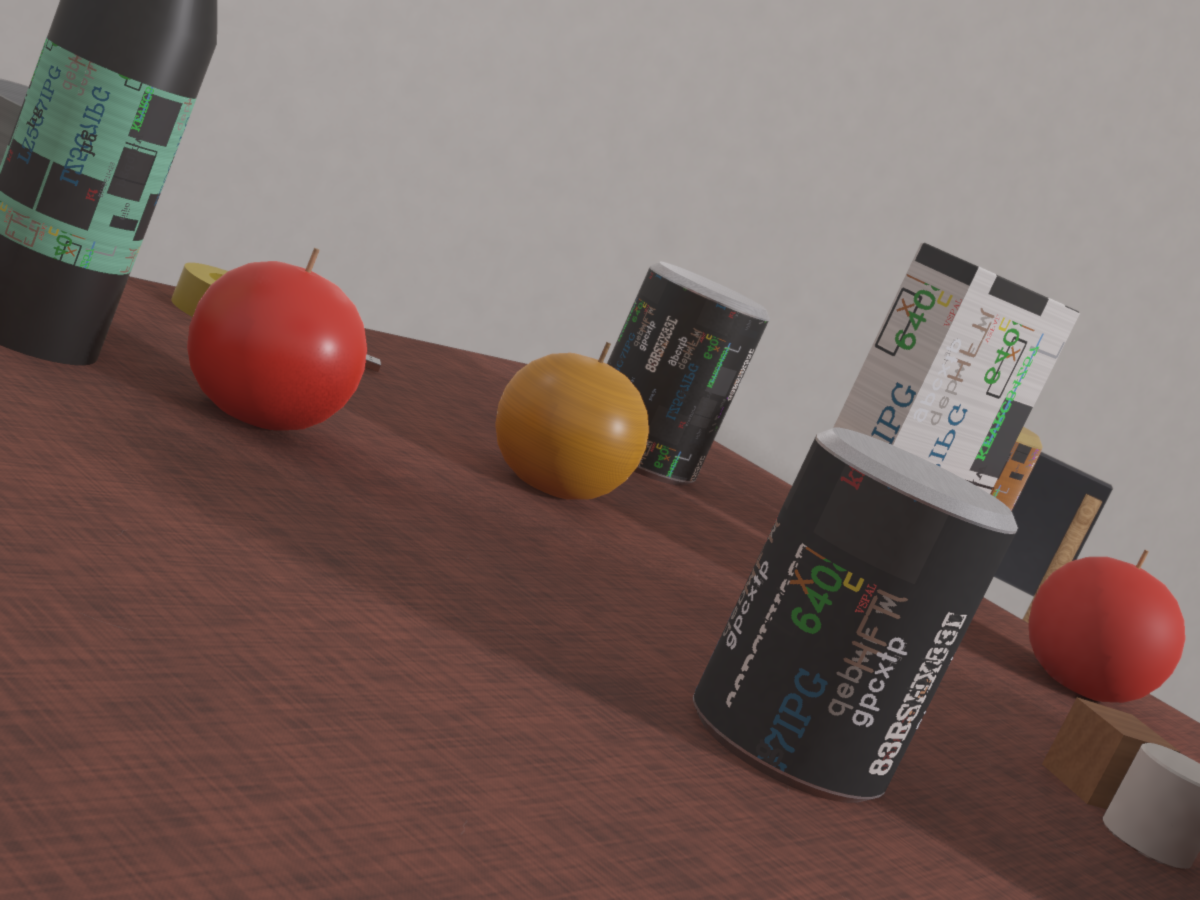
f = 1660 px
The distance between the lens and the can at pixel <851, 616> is 53.7cm.
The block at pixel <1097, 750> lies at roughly 68.6cm from the camera.
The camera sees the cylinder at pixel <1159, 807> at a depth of 64.4cm.
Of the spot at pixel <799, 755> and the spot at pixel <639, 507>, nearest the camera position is the spot at pixel <799, 755>.
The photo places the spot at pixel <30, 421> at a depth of 57.6cm.
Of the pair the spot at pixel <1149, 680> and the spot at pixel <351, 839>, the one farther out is the spot at pixel <1149, 680>.
